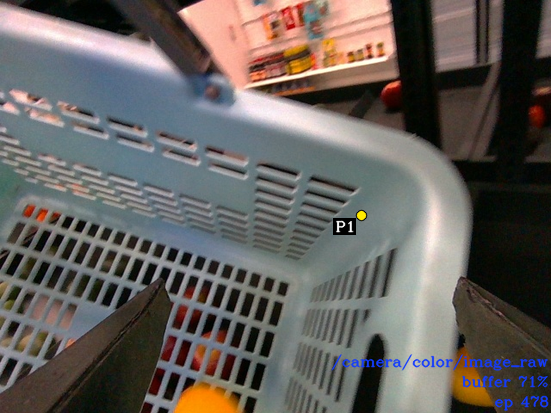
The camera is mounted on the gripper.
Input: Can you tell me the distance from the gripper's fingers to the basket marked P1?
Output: 0.108 metres
